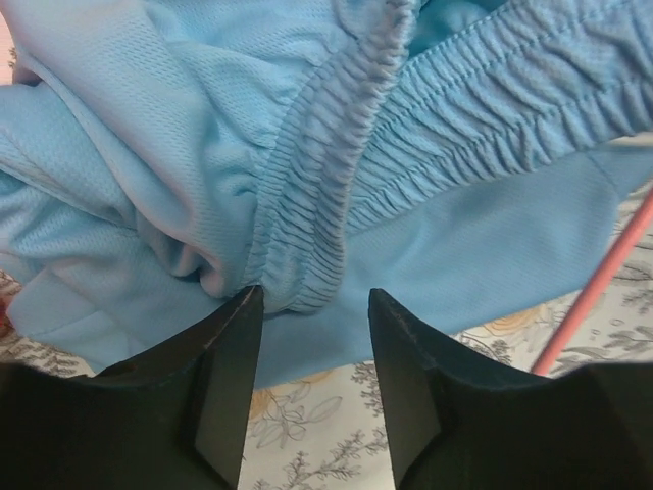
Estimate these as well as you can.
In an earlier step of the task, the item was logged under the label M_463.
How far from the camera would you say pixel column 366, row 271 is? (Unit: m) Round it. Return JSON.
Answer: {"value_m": 0.17}
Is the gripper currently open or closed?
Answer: The gripper is open, with a visible gap between its two fingers.
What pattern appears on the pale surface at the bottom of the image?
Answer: The pale surface bears a printed botanical pattern of leaves and sprigs.
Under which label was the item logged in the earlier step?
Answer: The item was logged under the label M_463.
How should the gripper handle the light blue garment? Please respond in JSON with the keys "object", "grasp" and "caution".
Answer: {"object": "light blue garment", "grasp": "pinch a raised fold of the fabric gently between the fingers", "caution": "lift slowly and avoid catching the cloth underneath"}
